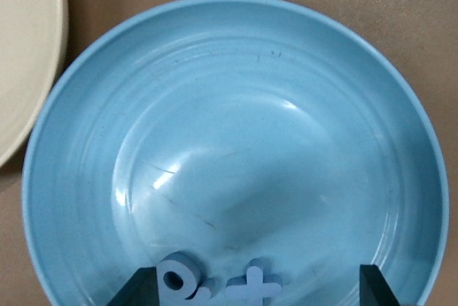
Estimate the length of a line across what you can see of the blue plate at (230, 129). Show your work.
True size: about 19.2 cm
Edges: (24, 174), (445, 178)
Size in pixels = sqrt((445 - 24)^2 + (178 - 174)^2) = 421 px
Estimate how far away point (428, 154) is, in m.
0.15
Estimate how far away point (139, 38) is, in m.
0.15
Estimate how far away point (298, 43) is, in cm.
16.1
